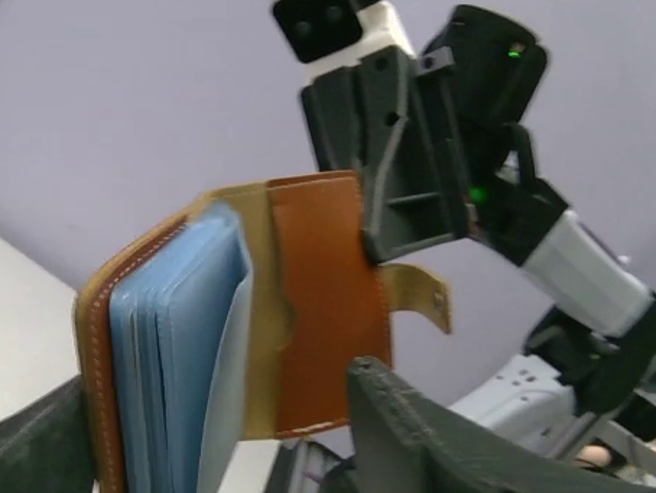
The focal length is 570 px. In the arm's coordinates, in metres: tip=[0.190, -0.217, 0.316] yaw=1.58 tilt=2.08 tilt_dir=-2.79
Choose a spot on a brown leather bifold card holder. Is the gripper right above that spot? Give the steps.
Brown leather bifold card holder: at (322, 307)
Going straight down, the gripper lands at: (221, 384)
Gap right in the image ≈ 0.028 m
Gap up in the image ≈ 0.066 m
Image right, in the arm's axes = (cos(yaw), sin(yaw)) = (cos(1.58), sin(1.58)) = (-0.009, 1.000)
Image up, in the arm's axes = (-sin(yaw), cos(yaw)) = (-1.000, -0.009)
Move = gap right · image right + gap up · image up = 0.028 · (-0.009, 1.000) + 0.066 · (-1.000, -0.009) = (-0.066, 0.027) m
Goal = tip + move = (0.190, -0.217) + (-0.066, 0.027) = (0.124, -0.190) m
Distance to move = √((-0.066)² + 0.027²) = 0.071 m
Lined up (within 0.02 m)? 0.071 ≥ 0.02, so no
